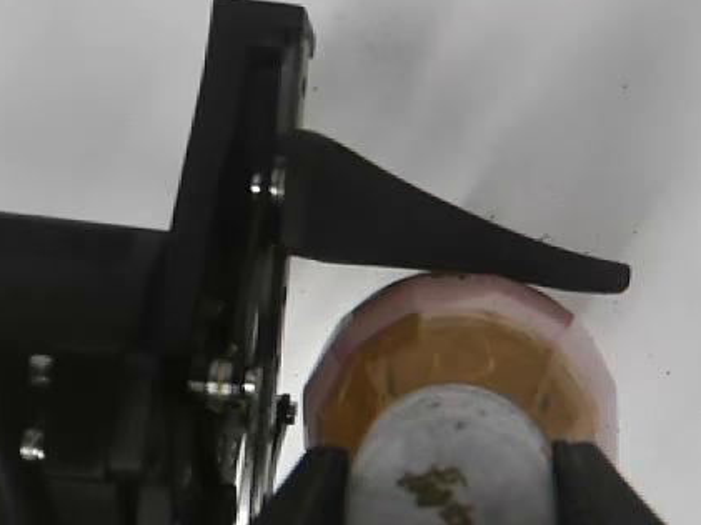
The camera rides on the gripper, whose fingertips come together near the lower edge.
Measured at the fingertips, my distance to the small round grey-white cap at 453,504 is 1.6 centimetres.
